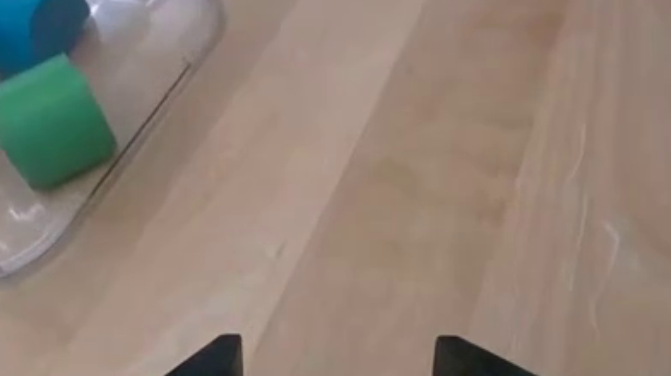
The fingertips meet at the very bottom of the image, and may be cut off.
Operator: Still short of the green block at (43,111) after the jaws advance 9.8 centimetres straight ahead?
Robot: nope
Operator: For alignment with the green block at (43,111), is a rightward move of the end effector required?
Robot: nope
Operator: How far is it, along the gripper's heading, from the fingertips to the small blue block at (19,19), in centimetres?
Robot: 10.7 centimetres
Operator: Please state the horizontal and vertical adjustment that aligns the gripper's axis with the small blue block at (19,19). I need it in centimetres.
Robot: 10.0 centimetres left / 7.2 centimetres up
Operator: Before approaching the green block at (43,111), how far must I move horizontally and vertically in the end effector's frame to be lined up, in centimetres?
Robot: 8.0 centimetres left / 4.5 centimetres up
